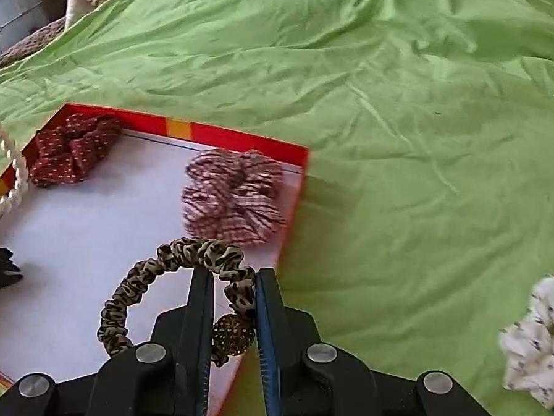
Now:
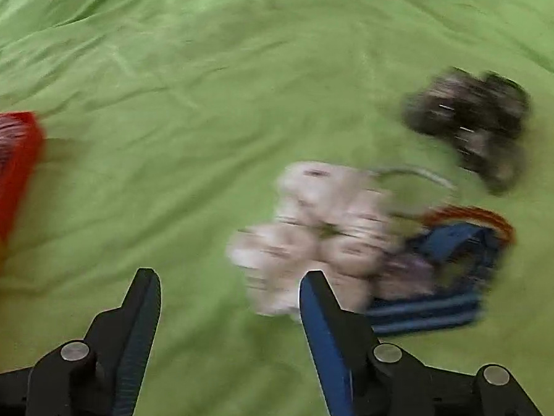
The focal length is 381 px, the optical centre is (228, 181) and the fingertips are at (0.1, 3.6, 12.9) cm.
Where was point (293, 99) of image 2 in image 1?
[525, 201]
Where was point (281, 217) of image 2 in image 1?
[535, 316]
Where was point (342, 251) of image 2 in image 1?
out of view
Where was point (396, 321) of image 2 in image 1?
out of view
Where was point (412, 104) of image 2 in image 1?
out of view
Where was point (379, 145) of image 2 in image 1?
out of view
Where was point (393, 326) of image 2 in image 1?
out of view
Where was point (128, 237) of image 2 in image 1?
[407, 303]
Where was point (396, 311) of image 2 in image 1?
out of view
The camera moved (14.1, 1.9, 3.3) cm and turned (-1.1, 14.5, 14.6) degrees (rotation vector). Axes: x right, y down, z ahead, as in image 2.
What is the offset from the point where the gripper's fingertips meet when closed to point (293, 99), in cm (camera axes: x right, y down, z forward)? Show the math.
In image 1: (525, 201)
Lens distortion: too large to triangulate
Depth by eye: about 29.7 cm
Right of the camera: about 5.2 cm
Down from the camera: about -6.6 cm
Offset = (right, down, depth) - fingertips = (5.2, -6.6, 29.7) - (0.1, 3.6, 12.9) = (5.1, -10.2, 16.8) cm
Between the fingers? no
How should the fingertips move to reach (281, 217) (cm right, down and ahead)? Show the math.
In image 1: (535, 316)
Lens distortion: too large to triangulate
Depth by eye: about 19.8 cm
Right of the camera = (x - centre x) * depth / focal length = (281 - 228) * 19.8 / 381 = 2.8 cm
Down from the camera = (y - centre y) * depth / focal length = (217 - 181) * 19.8 / 381 = 1.9 cm
Offset = (right, down, depth) - fingertips = (2.8, 1.9, 19.8) - (0.1, 3.6, 12.9) = (2.7, -1.7, 6.9) cm
Between the fingers? no
